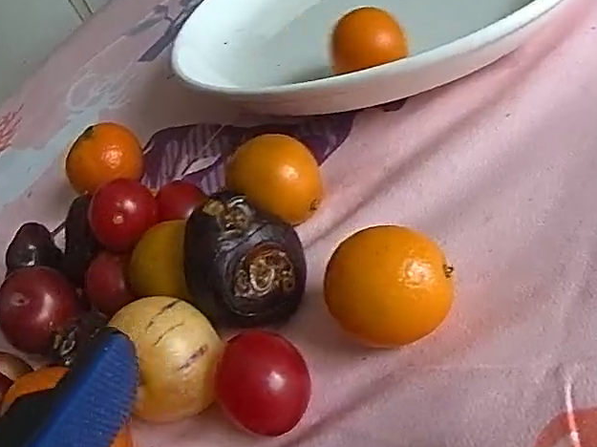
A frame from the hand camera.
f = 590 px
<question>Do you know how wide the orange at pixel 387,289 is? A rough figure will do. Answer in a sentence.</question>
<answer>The real width of the orange at pixel 387,289 is roughly 37 mm.</answer>
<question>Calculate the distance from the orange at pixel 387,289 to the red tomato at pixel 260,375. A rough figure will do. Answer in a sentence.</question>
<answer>The orange at pixel 387,289 and the red tomato at pixel 260,375 are 43 mm apart.</answer>
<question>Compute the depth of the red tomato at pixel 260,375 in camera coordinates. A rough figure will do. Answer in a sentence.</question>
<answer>The red tomato at pixel 260,375 appears at a camera distance of 153 mm.</answer>
